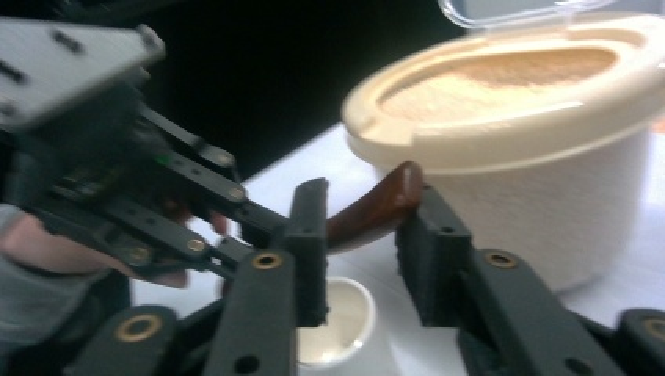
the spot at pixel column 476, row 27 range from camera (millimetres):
285
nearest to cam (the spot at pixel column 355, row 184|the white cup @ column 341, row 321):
white cup @ column 341, row 321
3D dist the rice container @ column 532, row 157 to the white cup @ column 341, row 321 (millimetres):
157
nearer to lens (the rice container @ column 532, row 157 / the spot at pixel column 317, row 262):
spot at pixel column 317, row 262
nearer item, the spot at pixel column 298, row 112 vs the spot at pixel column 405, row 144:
spot at pixel column 405, row 144
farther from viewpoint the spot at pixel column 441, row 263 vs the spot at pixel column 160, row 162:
spot at pixel column 160, row 162
